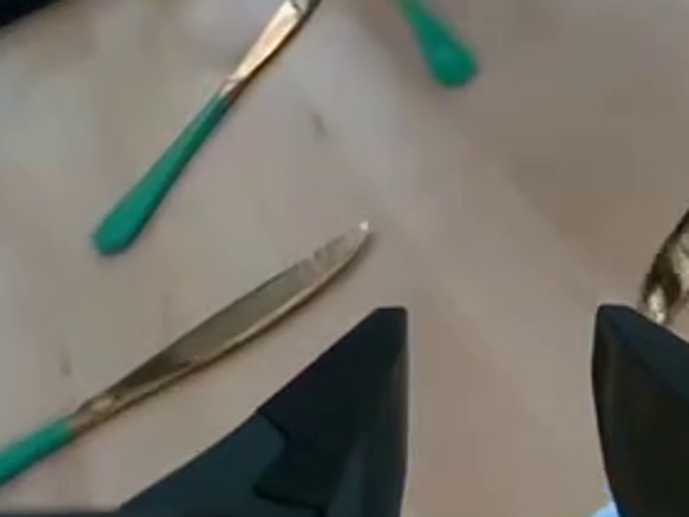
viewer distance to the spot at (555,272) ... 28.0cm
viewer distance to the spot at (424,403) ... 26.6cm
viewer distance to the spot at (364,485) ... 7.1cm
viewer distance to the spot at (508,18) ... 38.6cm
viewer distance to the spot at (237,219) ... 36.2cm
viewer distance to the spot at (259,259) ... 34.0cm
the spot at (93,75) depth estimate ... 49.8cm
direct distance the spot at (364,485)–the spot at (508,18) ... 35.3cm
